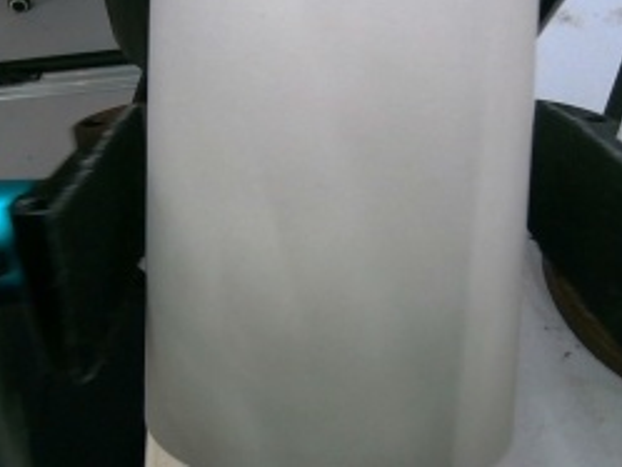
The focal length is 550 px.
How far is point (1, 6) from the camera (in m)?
1.82
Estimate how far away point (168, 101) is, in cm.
7.6
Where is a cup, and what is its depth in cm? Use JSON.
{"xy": [333, 168], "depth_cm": 6.8}
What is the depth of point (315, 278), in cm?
7.0
